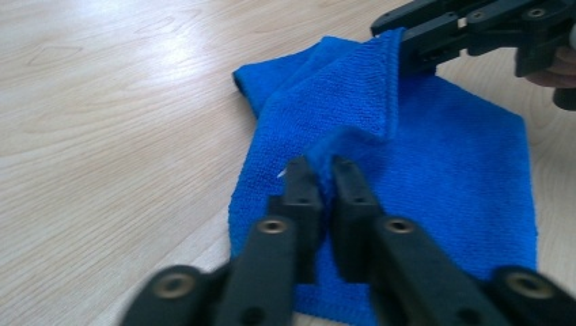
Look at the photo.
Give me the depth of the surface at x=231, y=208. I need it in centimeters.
12.2 cm
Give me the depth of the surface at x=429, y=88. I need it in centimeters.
19.5 cm
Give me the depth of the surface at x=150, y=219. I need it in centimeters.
13.7 cm
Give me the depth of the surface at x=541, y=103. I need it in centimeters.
26.7 cm
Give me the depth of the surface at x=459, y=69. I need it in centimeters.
27.5 cm
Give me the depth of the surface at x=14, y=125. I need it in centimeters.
15.2 cm
